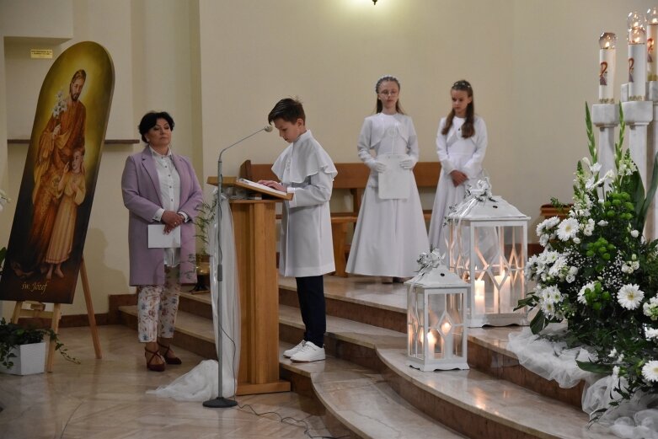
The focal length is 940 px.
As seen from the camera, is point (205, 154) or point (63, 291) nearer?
point (63, 291)

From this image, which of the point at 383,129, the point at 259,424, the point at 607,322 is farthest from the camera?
the point at 383,129

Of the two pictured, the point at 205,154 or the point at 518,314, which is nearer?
the point at 518,314

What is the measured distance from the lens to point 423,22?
8.74 m

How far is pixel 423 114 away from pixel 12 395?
4.93 metres

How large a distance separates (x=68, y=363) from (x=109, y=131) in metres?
2.28

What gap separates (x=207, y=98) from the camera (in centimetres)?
805

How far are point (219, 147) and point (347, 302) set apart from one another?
2508 millimetres

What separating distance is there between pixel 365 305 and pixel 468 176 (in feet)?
5.34

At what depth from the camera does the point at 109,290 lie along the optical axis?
25.9ft

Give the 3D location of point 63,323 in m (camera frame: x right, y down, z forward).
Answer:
(-2.20, 0.86, 7.77)

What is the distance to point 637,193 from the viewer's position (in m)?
3.81

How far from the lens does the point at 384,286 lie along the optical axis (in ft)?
22.0

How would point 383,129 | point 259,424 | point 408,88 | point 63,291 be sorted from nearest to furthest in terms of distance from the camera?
point 259,424
point 63,291
point 383,129
point 408,88

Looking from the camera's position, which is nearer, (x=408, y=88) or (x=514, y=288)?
(x=514, y=288)

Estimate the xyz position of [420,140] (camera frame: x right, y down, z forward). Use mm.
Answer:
(861, -743, 8781)

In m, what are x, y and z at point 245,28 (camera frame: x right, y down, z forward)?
(-0.73, -1.67, 8.19)

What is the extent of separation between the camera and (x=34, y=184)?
6.20 metres

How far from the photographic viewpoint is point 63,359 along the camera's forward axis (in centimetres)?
642

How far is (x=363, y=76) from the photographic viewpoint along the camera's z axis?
8602 millimetres

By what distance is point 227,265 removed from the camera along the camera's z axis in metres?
5.09

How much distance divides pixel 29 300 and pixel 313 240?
80.0 inches

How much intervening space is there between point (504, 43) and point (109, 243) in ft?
13.6
